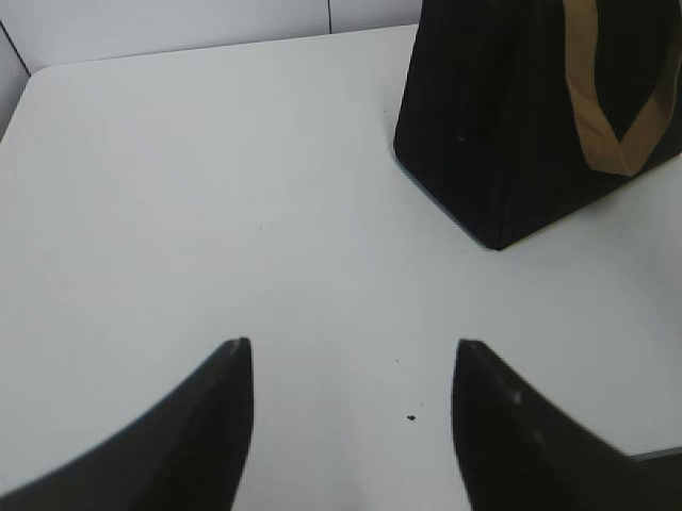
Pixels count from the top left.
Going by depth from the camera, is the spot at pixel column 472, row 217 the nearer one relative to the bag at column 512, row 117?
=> Nope.
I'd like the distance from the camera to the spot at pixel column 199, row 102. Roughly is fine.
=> Around 59 centimeters.
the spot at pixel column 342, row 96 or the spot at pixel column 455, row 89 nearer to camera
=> The spot at pixel column 455, row 89.
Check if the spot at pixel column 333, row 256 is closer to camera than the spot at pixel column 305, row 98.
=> Yep.
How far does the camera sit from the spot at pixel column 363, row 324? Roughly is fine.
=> Around 38 centimeters.
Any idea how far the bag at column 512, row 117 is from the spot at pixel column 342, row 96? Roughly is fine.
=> Around 28 centimeters.
